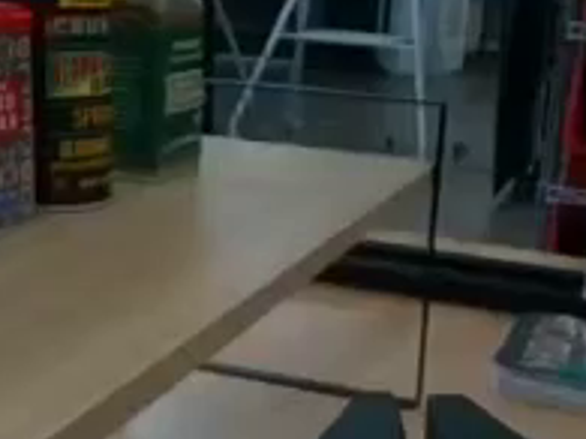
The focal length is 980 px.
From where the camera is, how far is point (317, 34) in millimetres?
5023

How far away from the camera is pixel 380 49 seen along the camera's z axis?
4.99 m

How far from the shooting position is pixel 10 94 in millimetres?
356

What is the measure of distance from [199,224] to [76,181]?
0.173ft

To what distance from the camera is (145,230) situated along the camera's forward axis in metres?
0.39

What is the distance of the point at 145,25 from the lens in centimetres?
43.1

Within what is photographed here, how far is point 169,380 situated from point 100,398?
0.107 ft

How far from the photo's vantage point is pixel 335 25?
5060mm

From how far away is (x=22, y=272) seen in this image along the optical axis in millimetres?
331

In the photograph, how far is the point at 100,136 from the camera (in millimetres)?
406

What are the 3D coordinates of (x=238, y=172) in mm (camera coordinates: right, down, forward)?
(-27, -23, 497)

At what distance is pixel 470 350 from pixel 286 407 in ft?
0.51

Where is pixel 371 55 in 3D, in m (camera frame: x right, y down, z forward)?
(0.401, -0.828, 5.004)

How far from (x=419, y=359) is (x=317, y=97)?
4.47 m

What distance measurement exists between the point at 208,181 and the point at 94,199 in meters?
0.07

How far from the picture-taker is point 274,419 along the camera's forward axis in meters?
0.56

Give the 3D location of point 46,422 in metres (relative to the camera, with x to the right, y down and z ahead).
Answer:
(-0.057, 0.047, 0.225)
